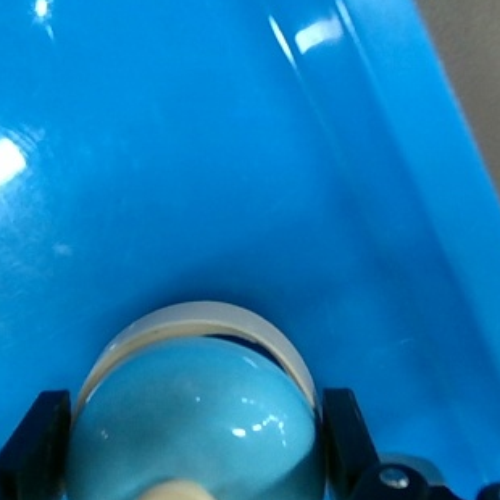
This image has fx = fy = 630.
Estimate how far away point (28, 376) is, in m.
0.170
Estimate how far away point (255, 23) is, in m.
0.150
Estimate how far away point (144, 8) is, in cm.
15.1
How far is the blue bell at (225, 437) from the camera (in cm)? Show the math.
Physical size ≈ 5.4 cm
Opposite edges: (70, 437), (320, 437)
Apparent size = 320 − 70 = 250 px
Distance = focal length × physical size ÷ apparent size = 630 × 5.4 ÷ 250 = 13.6 cm
